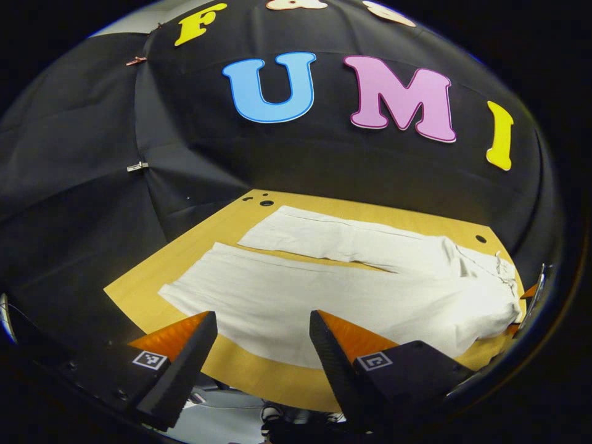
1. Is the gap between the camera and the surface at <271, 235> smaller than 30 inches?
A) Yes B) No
A)
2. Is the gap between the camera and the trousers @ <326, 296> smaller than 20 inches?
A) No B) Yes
B)
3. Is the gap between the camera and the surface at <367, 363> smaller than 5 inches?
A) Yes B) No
A)
